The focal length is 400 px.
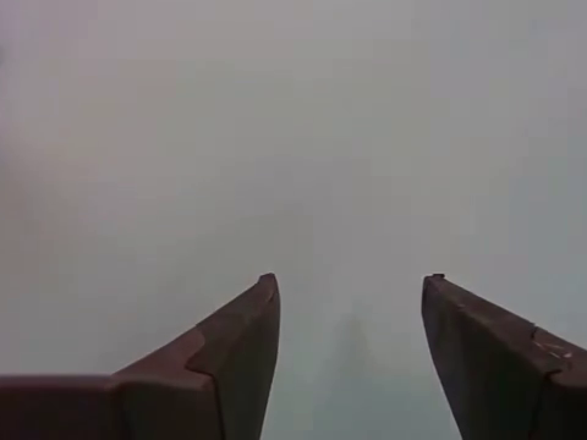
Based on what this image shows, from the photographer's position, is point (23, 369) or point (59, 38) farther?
point (59, 38)

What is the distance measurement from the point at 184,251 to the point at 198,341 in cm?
12.0

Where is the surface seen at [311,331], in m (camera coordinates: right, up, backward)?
(0.008, -0.049, -0.172)

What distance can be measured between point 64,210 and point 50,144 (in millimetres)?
39

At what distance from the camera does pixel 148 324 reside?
17.3cm

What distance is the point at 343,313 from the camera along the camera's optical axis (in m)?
0.17

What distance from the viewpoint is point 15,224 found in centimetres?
18.9

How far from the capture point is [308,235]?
0.618 ft

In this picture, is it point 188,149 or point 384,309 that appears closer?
point 384,309

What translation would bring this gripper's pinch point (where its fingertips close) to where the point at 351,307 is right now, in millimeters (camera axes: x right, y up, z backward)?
(10, -19, -67)

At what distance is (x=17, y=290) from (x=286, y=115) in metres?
0.15

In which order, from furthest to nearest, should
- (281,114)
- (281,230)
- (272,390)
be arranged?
1. (281,114)
2. (281,230)
3. (272,390)

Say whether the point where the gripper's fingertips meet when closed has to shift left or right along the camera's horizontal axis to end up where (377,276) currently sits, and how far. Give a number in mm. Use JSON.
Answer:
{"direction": "right", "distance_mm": 22}

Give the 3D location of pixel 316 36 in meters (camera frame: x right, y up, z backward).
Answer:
(0.014, 0.110, -0.236)

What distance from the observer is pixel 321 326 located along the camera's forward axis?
0.17 metres

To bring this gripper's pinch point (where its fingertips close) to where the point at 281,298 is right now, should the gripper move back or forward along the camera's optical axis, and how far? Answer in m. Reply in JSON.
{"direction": "forward", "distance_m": 0.068}

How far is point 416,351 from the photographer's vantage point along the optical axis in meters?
0.17

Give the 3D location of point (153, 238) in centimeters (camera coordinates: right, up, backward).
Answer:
(-6.4, -0.9, -18.7)

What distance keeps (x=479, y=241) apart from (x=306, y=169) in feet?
0.30

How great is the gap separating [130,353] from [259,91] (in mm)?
146

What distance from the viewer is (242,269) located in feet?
0.60

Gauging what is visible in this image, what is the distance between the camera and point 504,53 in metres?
0.23

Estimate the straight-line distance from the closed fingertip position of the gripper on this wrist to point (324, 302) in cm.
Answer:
7.0

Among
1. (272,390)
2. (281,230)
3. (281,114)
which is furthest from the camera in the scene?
(281,114)

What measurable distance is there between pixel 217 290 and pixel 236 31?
15.4cm

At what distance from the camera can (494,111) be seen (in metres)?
0.22
